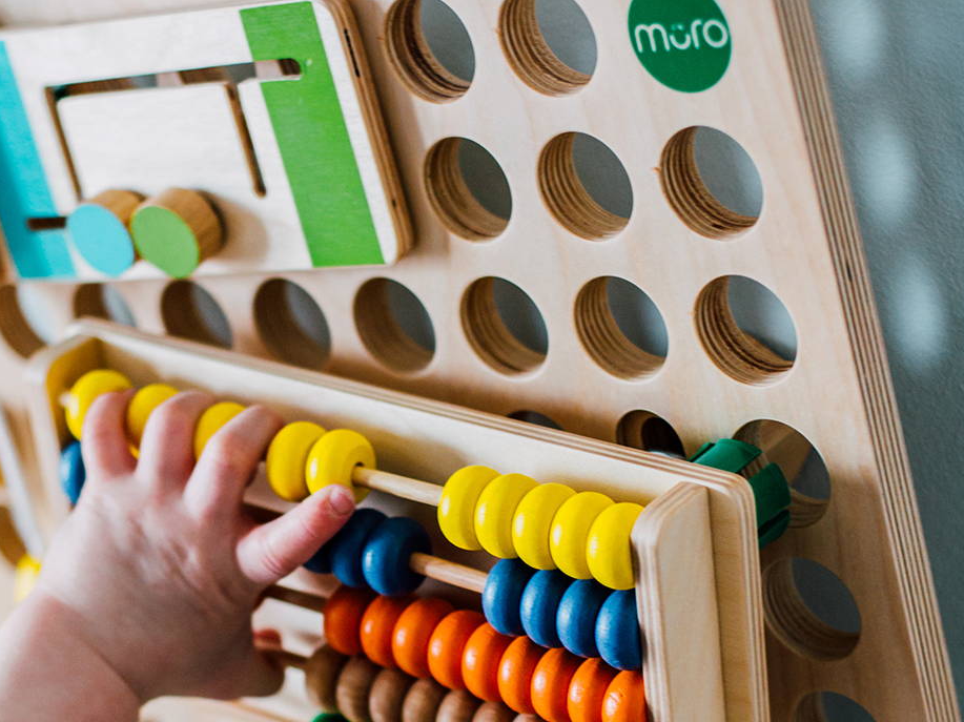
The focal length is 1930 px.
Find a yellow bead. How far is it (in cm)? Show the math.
Position in the image: (613, 545)
Endpoints: (609, 586), (618, 502)
Size in pixels = √((618 - 609)² + (586 - 502)²) = 84 px
True size ≈ 2.4 cm
Distance = focal length × true size / size in pixels = 1930 × 2.4 / 84 = 55.1 cm
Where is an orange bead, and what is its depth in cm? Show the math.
Position in the image: (417, 634)
Endpoints: (405, 672), (430, 596)
Size in pixels = √((430 - 405)² + (672 - 596)²) = 80 px
True size ≈ 2.5 cm
Distance = focal length × true size / size in pixels = 1930 × 2.5 / 80 = 60.3 cm
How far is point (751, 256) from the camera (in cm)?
56.0
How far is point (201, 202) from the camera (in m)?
0.65
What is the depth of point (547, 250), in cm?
60.0
